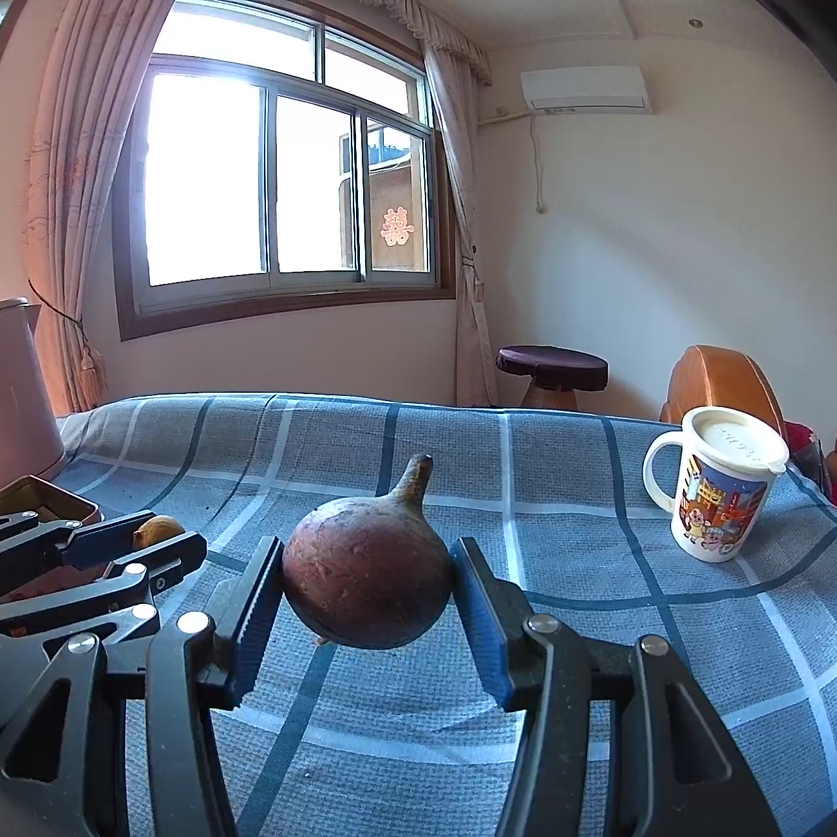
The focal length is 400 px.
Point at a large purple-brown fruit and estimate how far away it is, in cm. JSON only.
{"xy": [366, 568], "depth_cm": 9.3}
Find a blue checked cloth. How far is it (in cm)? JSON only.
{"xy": [351, 742], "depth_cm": 13.8}
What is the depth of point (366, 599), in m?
0.09
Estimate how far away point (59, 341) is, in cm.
78.4
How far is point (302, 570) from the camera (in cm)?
9.7
